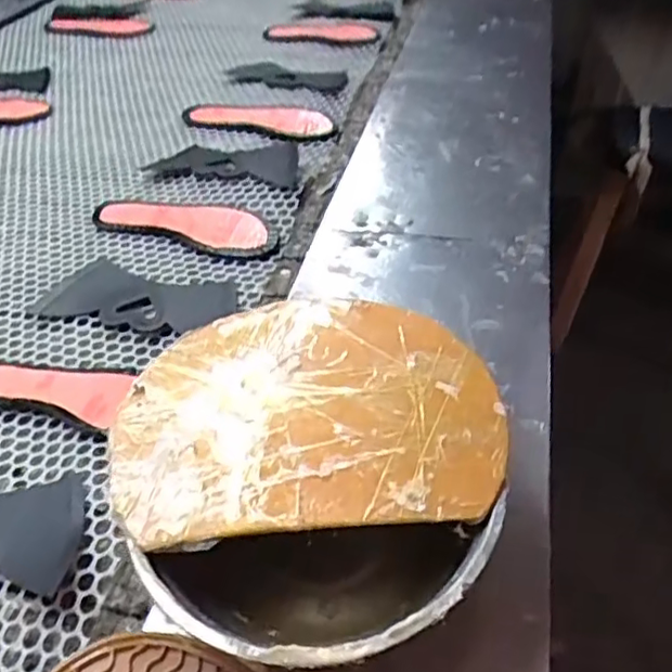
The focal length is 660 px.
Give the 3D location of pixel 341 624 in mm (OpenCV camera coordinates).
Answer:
(4, 170, 389)

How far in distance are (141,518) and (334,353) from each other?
165 mm

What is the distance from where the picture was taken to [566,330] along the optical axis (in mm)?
1306

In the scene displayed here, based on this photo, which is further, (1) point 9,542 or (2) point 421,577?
(1) point 9,542

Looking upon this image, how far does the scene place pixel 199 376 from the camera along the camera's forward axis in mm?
455

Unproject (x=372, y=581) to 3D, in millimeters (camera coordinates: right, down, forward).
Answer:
(22, 147, 397)

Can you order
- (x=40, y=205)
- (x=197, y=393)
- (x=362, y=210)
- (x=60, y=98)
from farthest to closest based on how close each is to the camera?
1. (x=60, y=98)
2. (x=40, y=205)
3. (x=362, y=210)
4. (x=197, y=393)

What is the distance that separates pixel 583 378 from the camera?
138.3 centimetres

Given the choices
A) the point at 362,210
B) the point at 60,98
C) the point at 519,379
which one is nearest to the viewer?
the point at 519,379

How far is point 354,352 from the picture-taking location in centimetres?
46.0

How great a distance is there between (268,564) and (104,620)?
12.9cm

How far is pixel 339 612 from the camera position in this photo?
1.287 ft

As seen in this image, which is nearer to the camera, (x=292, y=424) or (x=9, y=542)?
(x=292, y=424)

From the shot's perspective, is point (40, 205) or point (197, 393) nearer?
point (197, 393)

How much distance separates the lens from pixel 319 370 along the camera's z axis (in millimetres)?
450

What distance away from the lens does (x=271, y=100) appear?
1.052m

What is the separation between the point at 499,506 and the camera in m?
0.371

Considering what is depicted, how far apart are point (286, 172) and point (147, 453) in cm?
49.1

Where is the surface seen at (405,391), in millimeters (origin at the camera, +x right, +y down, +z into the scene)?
(45, 36, 429)

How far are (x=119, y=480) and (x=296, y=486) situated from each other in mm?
106

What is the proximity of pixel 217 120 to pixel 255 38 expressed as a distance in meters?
0.423

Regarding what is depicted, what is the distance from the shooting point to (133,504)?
381 mm

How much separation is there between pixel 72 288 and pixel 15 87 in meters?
0.635
